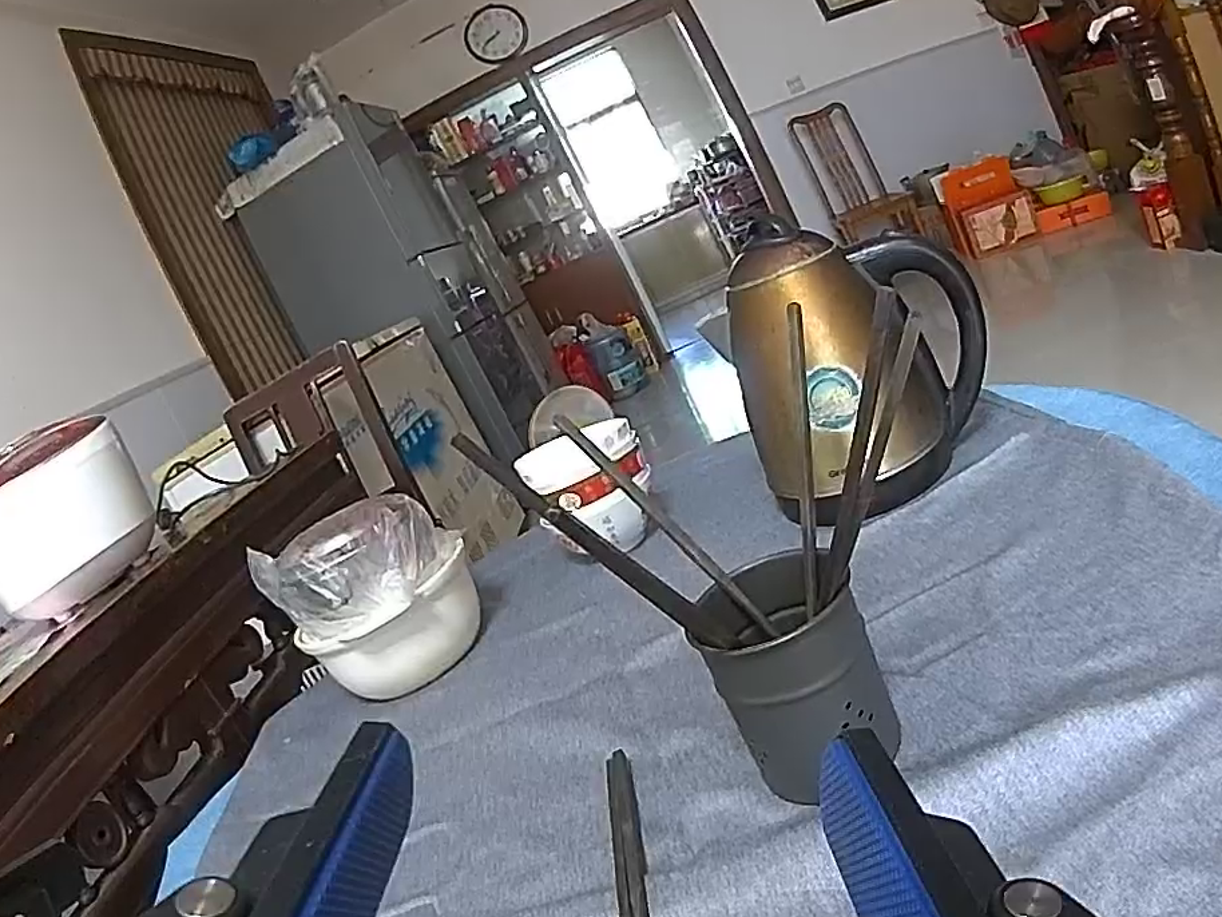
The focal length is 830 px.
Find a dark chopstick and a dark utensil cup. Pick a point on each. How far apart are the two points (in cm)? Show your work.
Dark chopstick: at (796, 326), depth ≈ 58.8 cm
Dark utensil cup: at (796, 689), depth ≈ 34.5 cm
Difference in the image plane ≈ 22.5 cm
Depth difference = 58.8 - 34.5 = 24.3 cm
Distance = √(difference in the image plane² + depth difference²) = √(22.5² + 24.3²) = 33.1 cm
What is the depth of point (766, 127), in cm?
431.5
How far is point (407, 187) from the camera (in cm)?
319.9
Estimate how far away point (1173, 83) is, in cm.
219.9
